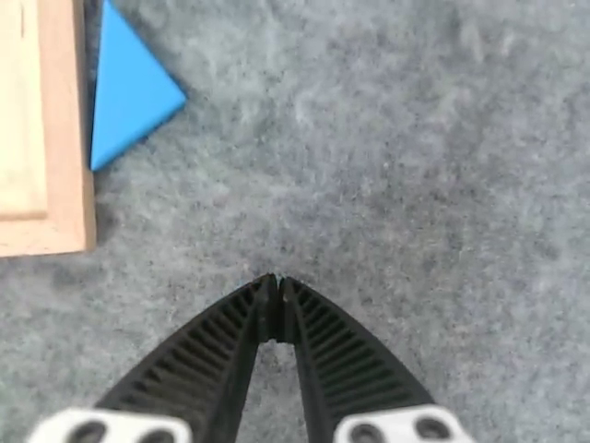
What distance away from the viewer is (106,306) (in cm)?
12.8

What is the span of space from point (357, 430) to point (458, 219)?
0.10 meters

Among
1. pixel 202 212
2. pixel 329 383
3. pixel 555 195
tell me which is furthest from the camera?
pixel 555 195

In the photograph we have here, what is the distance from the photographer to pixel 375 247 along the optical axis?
0.466 feet

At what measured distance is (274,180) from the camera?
0.14m

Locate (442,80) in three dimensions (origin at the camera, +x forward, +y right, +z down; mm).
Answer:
(147, 53, -47)

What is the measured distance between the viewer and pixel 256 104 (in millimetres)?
136

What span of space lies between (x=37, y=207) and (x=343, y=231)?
0.09 metres

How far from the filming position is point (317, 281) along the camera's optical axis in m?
0.14

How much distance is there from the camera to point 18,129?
0.12 metres

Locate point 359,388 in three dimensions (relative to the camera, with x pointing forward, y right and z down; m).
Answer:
(0.086, 0.014, 0.035)

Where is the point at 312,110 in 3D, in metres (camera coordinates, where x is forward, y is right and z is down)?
(0.139, 0.007, -0.035)

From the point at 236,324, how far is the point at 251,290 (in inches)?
0.52

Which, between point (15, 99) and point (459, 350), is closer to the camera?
point (15, 99)

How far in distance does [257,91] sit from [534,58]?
0.335 feet

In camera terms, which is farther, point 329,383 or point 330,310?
point 330,310

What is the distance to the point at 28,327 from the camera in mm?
125

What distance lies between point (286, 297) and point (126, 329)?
0.05m

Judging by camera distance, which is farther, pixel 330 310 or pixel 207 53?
pixel 207 53

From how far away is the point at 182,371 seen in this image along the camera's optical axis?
0.09 meters

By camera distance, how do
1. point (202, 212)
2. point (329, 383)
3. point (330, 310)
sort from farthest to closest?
point (202, 212) > point (330, 310) > point (329, 383)

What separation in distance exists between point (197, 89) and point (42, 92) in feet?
0.14

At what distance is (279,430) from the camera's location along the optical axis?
0.13 meters
